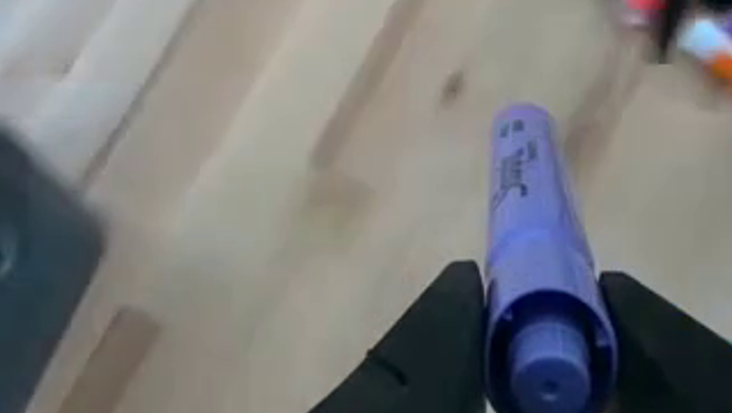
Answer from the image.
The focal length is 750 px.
Check whether the distance from the camera to the spot at (441, 184) exceeds 0.3 m. True or false?
true

The spot at (326, 24) is how far from the camera?
Looks like 0.390 m.

Not the pixel distance, the real one: how far is the spot at (242, 287) from the spot at (510, 102)?
Around 0.157 m.

If you measured straight from the spot at (322, 37) to the spot at (63, 157) with a ruler, what would you get?
0.138 m or so.

Could you estimate how far the spot at (395, 287) is from the camera?
It's 0.349 m away.

How much is the distance from the spot at (441, 184) to the spot at (395, 287)?
My estimate is 0.054 m.

